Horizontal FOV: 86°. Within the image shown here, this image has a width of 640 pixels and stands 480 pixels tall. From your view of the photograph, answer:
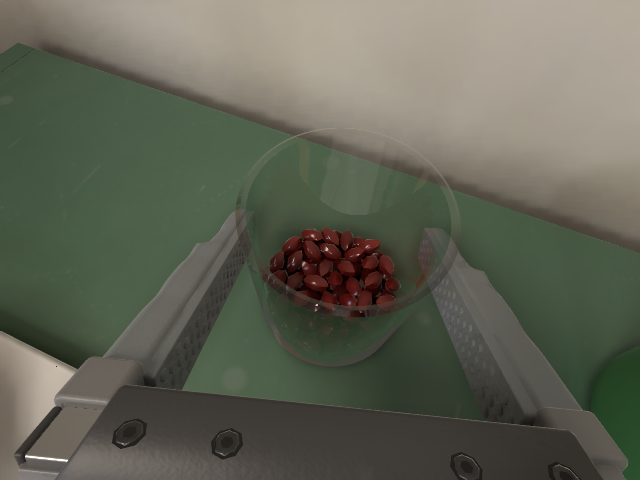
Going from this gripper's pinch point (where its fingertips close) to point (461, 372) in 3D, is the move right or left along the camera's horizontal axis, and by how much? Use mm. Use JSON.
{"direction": "right", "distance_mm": 59}

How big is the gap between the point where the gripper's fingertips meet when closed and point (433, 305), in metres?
0.065

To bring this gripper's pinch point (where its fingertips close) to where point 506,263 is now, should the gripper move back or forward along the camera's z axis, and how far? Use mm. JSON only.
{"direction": "forward", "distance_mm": 27}

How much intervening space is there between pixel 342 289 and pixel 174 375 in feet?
0.302

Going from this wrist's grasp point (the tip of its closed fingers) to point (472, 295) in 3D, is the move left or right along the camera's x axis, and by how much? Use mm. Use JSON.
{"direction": "right", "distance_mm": 42}

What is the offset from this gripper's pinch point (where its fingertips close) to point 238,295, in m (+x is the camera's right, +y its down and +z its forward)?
(-0.051, 0.032, 0.011)

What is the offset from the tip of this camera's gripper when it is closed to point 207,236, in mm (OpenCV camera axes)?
(-73, 1, 27)

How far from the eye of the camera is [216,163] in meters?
0.221

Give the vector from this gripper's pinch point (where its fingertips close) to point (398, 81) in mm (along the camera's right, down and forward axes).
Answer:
(34, -84, 20)

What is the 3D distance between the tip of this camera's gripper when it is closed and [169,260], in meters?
0.094

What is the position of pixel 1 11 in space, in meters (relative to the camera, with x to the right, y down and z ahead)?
(-0.251, -0.180, 0.269)

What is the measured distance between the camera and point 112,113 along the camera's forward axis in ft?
0.784

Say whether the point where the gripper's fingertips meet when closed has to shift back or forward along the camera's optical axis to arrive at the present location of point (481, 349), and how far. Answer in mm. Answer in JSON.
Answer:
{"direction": "back", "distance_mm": 72}

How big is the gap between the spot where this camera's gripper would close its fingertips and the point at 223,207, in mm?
78

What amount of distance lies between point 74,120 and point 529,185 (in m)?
0.302

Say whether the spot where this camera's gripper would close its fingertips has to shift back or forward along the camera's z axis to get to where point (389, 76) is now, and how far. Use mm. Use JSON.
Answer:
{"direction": "forward", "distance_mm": 19}

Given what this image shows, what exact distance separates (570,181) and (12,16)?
1.373 ft

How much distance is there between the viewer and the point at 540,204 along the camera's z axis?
0.218 metres

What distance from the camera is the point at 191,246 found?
0.191m

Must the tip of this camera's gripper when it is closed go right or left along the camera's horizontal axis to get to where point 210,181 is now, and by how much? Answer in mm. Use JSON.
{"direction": "left", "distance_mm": 77}
